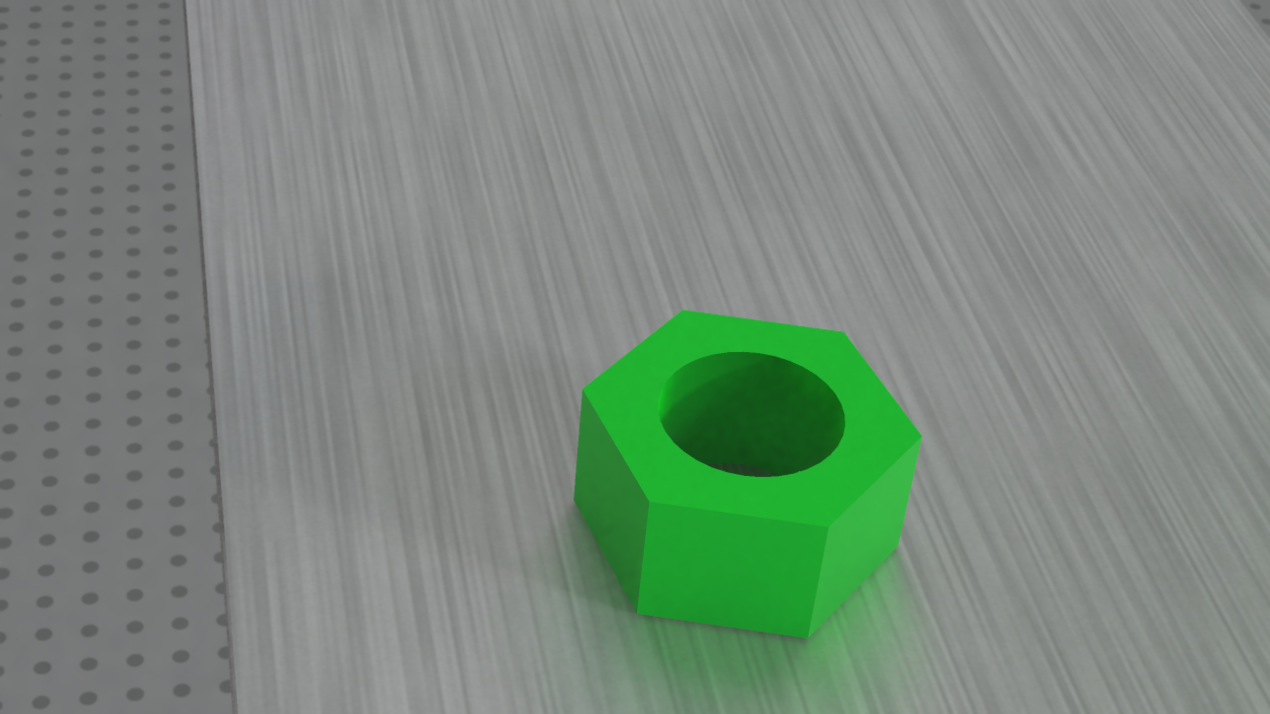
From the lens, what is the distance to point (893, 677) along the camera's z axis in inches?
10.61

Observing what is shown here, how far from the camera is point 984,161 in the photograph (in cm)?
36.1

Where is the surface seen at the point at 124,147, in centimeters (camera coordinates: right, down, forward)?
(-61.4, -25.2, 255.8)

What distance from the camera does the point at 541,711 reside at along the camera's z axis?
0.856 ft

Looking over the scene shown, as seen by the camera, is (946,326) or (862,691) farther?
(946,326)

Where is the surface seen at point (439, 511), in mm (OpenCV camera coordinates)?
(-26, 21, 286)

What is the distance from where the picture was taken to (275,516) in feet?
0.929

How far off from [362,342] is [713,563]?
0.239 ft

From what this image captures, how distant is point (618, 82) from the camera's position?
37.1cm

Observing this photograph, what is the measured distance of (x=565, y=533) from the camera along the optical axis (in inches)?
11.22

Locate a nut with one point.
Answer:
(734, 524)

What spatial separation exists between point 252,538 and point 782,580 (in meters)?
0.070

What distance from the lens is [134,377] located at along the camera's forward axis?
224.2 centimetres

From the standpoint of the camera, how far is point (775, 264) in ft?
1.096

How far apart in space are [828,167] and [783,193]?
12mm

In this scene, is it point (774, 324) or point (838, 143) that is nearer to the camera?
point (774, 324)

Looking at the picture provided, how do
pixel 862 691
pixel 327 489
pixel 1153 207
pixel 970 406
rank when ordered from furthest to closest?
1. pixel 1153 207
2. pixel 970 406
3. pixel 327 489
4. pixel 862 691

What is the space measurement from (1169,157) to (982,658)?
127 mm
